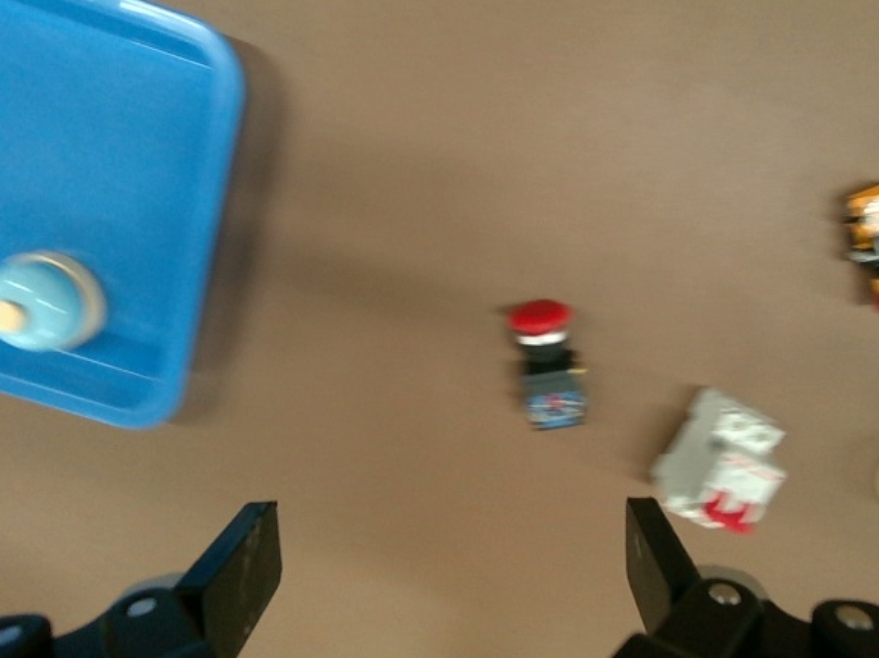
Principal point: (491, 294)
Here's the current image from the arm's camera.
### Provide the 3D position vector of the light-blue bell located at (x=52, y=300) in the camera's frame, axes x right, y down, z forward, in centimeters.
-27.4, 0.4, 36.4

